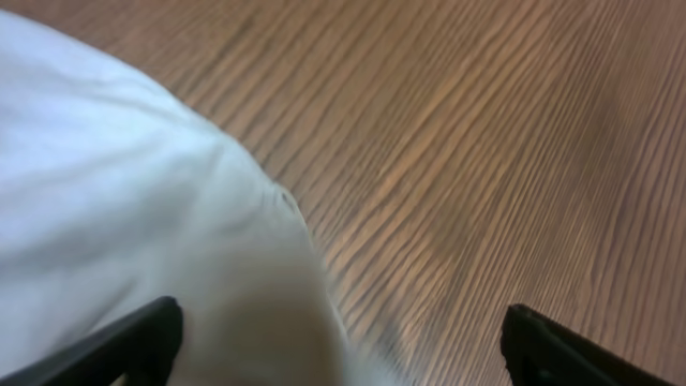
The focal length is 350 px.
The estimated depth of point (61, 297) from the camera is 15.1cm.
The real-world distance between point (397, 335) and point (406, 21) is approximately 20.5cm.
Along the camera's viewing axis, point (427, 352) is 19.8cm out.
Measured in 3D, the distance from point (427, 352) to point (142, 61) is 22.3cm.
